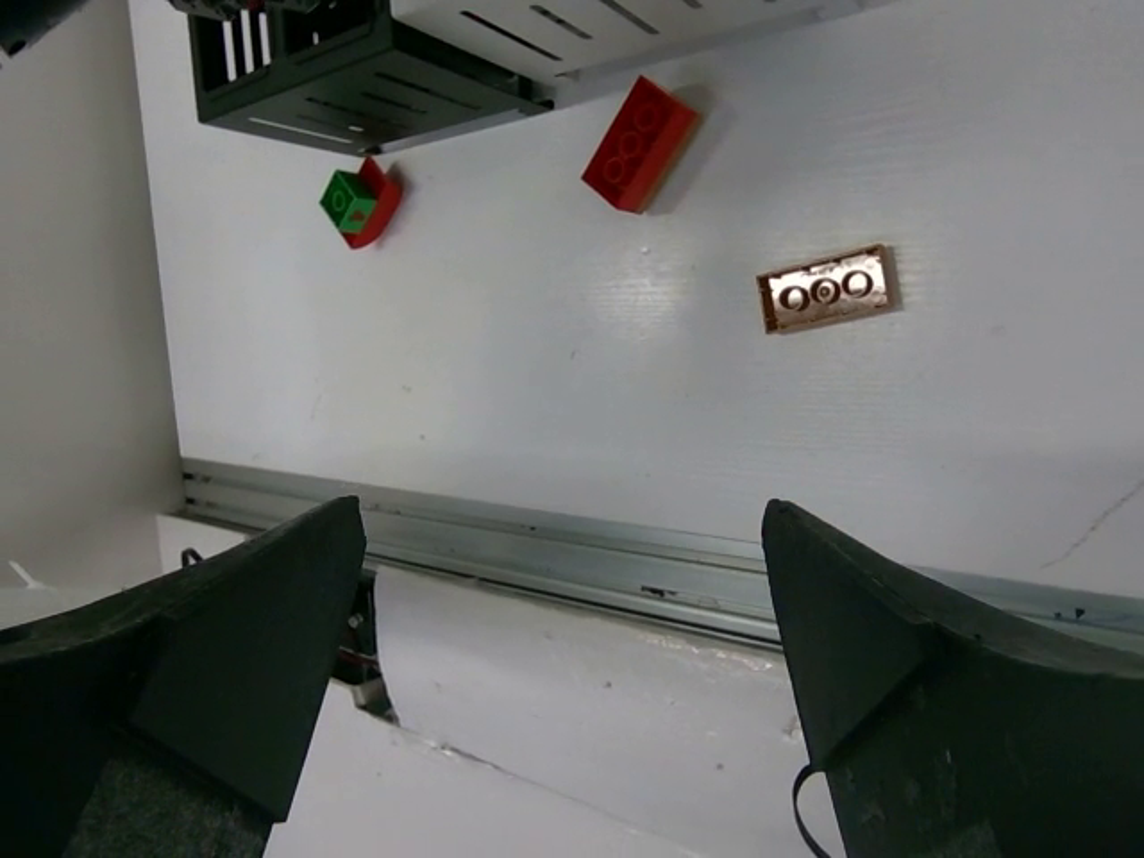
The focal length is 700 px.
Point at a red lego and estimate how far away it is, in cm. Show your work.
Pixel: (653, 126)
Opposite edges: (610, 202), (671, 95)
Apparent span = √((671 - 610)² + (202 - 95)²) = 123 px
Actual span ≈ 6.4 cm
Depth = focal length × actual span / apparent span = 700 × 6.4 / 123 = 36.4 cm
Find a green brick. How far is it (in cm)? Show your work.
Pixel: (347, 201)
Opposite edges: (336, 225), (360, 177)
Apparent span = √((360 - 336)² + (225 - 177)²) = 54 px
Actual span ≈ 3.9 cm
Depth = focal length × actual span / apparent span = 700 × 3.9 / 54 = 50.6 cm
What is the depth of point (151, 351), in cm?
80.2
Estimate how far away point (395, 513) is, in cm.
59.2
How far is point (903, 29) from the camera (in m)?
0.33
